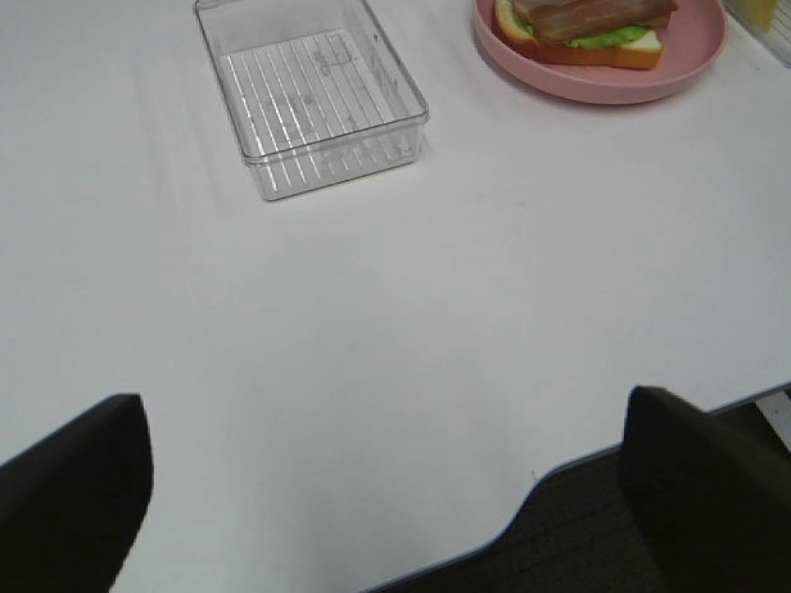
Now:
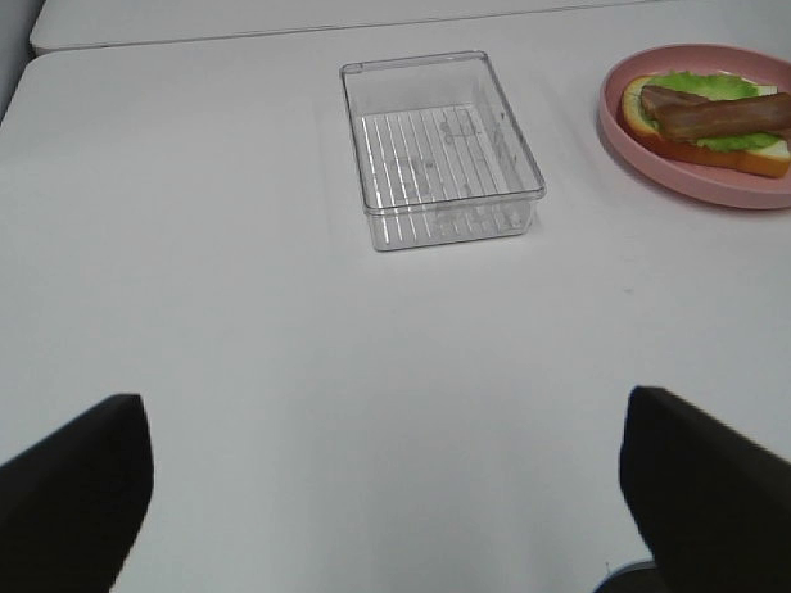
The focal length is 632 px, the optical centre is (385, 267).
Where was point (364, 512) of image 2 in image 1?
[293, 473]
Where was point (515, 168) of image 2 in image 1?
[397, 93]
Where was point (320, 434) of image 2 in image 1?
[236, 404]
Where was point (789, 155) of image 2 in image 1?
[659, 45]
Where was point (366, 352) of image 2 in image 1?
[271, 310]
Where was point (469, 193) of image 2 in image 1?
[354, 126]
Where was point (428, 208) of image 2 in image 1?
[313, 149]
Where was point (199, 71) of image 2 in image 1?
[32, 24]
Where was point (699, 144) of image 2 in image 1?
[573, 44]
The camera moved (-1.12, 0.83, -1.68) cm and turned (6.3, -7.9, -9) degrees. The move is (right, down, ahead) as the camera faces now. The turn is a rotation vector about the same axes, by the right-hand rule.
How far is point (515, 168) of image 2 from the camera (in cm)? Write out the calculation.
Same point in image 1: (397, 93)
Lens distortion: small
Corrected for the turn = (397, 93) rotated by (-6.3, 7.9, 9) degrees = (505, 174)
Parallax in x = 505 - 515 = -10 px
Pixels from centre = 505 - 385 = 120 px
Depth = (focal length · move right - pixels from centre · move ahead) / parallax = (632 · (-1.12) - 120 · (-1.68)) / (-10) = (-707.84 - (-201.6)) / (-10) = -506.24 / (-10) = 50.6 cm
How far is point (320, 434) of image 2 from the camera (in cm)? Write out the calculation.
Same point in image 1: (236, 404)
Lens distortion: small
Corrected for the turn = (236, 404) rotated by (-6.3, 7.9, 9) degrees = (298, 456)
Parallax in x = 298 - 320 = -22 px
Pixels from centre = 298 - 385 = -87 px
Depth = (focal length · move right - pixels from centre · move ahead) / parallax = (632 · (-1.12) - (-87) · (-1.68)) / (-22) = (-707.84 - 146.16) / (-22) = -854 / (-22) = 38.8 cm
